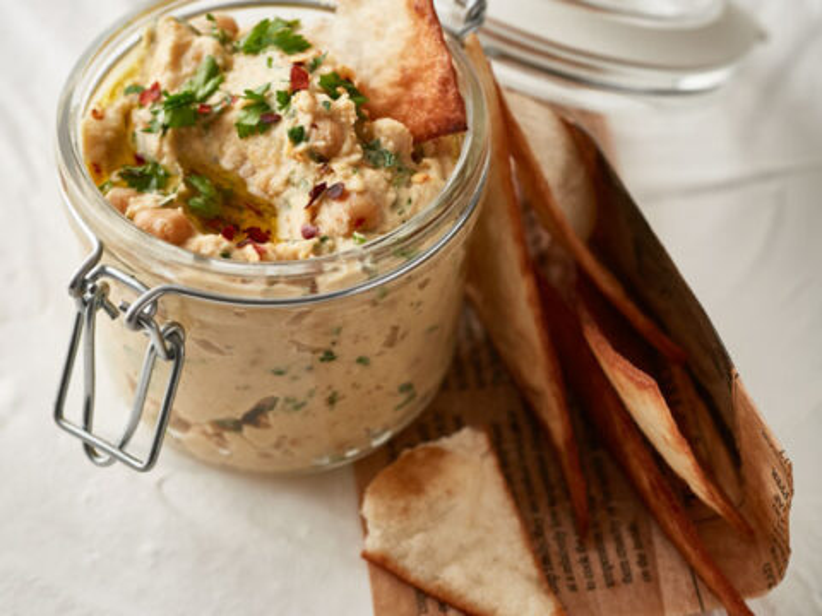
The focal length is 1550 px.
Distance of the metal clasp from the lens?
About 33.2 cm.
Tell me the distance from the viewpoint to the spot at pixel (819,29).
That's 50.2 cm.
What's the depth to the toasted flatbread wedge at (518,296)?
Approximately 37.7 cm.
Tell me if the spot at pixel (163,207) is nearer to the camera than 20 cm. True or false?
False
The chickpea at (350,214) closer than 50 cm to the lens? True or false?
True
